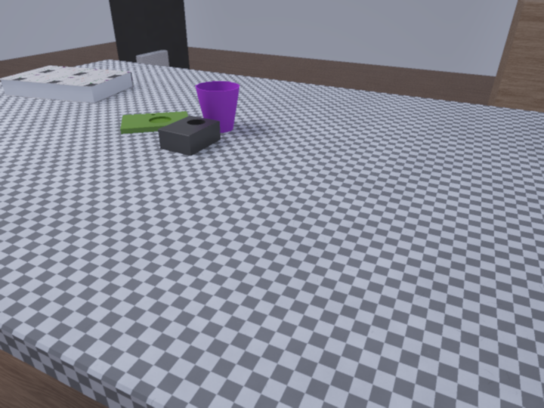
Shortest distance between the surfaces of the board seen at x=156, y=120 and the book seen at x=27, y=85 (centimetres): 11.4
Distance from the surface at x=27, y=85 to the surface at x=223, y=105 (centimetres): 40.5
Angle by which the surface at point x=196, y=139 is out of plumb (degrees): 0
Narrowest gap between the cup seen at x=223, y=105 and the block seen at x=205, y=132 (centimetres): 1.2
